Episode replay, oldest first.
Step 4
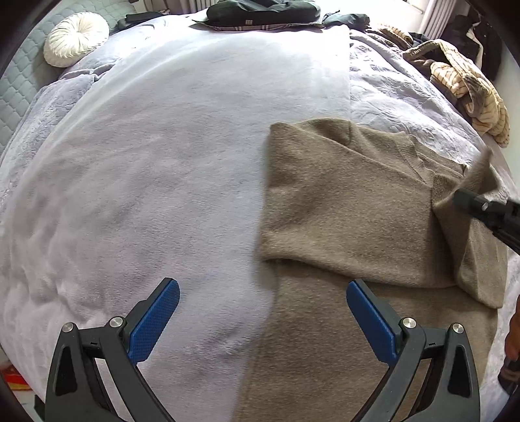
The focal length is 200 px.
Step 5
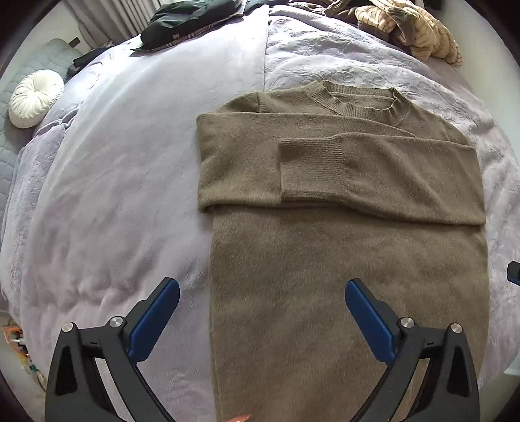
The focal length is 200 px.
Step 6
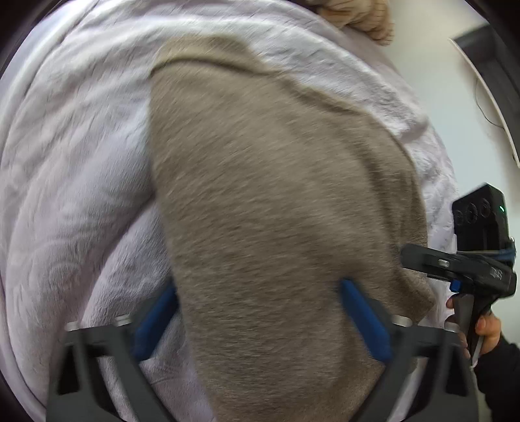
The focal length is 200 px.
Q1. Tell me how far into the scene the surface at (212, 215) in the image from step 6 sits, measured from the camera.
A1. 8.2 cm, roughly.

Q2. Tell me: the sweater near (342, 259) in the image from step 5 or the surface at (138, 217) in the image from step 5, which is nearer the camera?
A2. The sweater near (342, 259) in the image from step 5 is nearer the lens.

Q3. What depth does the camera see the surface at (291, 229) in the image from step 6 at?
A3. It's 9.3 cm away.

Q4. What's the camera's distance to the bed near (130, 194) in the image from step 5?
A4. 24.0 cm from the camera.

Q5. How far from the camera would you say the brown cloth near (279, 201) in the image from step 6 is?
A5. 9.2 cm from the camera.

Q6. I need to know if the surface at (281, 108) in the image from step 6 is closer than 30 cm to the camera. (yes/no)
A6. yes

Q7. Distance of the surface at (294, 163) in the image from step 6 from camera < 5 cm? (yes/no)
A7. no

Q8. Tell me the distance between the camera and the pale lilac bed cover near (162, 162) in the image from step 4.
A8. Somewhere near 19.2 cm.

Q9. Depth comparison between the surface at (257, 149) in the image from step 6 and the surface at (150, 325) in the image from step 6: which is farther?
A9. The surface at (257, 149) in the image from step 6, by depth.

